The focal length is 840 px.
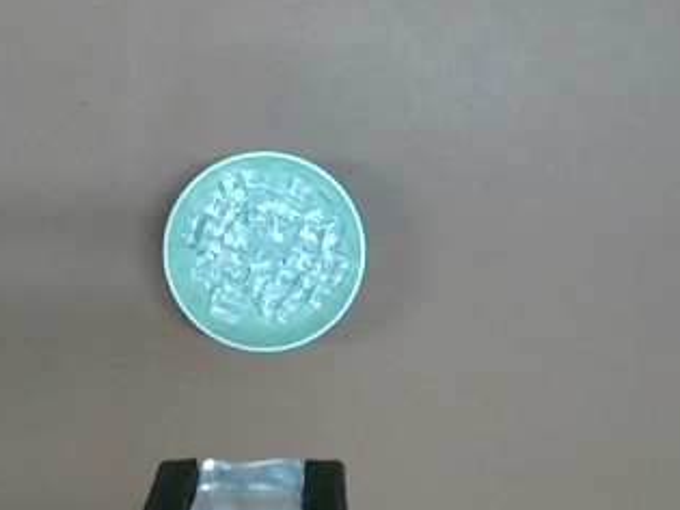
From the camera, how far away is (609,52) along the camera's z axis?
59.8 centimetres

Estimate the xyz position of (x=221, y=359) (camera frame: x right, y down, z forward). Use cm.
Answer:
(-8.8, 7.6, 62.0)

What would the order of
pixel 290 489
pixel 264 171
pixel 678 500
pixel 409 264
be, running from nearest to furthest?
pixel 290 489 < pixel 264 171 < pixel 409 264 < pixel 678 500

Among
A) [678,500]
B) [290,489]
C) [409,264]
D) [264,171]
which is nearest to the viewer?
[290,489]

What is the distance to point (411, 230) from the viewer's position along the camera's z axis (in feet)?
2.007

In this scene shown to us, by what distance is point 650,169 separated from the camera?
0.614m

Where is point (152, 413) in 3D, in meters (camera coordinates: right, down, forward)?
(-0.140, 0.117, 0.624)

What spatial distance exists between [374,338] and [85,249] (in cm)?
22.1

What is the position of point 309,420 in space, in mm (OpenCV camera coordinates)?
(-23, 122, 631)

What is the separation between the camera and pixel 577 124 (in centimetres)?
60.5

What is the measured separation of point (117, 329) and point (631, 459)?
1.305 feet

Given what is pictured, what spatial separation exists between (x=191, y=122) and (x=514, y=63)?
23.5 cm

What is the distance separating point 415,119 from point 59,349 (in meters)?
0.309

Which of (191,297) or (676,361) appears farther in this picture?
(676,361)

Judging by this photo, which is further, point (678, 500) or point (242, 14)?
point (678, 500)

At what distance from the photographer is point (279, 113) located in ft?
1.944

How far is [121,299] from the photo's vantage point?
1.996ft

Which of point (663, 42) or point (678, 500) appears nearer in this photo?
point (663, 42)

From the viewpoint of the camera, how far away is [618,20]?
0.595 metres

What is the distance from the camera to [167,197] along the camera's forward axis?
0.598 metres

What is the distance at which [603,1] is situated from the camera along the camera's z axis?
1.942 ft

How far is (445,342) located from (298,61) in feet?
0.760

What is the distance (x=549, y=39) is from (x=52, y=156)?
1.199ft
